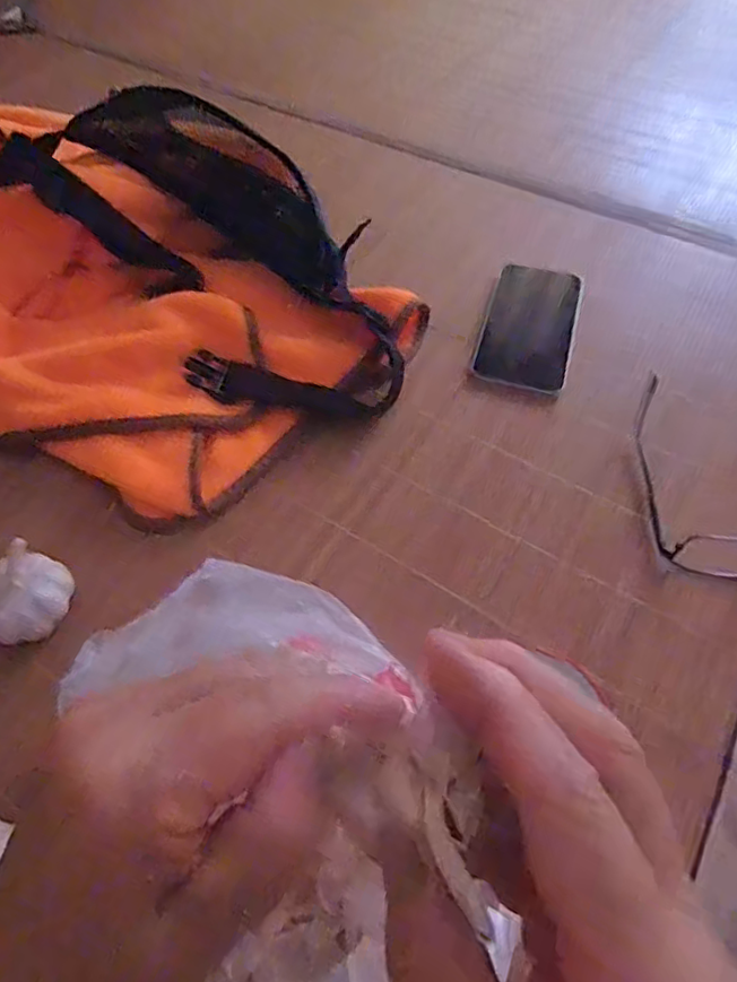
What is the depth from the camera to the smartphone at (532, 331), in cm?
54.7
